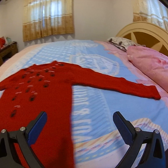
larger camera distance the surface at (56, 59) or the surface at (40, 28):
the surface at (40, 28)
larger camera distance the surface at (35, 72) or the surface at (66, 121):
the surface at (35, 72)
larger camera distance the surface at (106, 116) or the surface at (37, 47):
the surface at (37, 47)
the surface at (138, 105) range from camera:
8.4 inches
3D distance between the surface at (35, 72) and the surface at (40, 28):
80.2 inches
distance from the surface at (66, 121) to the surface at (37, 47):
43.2 inches
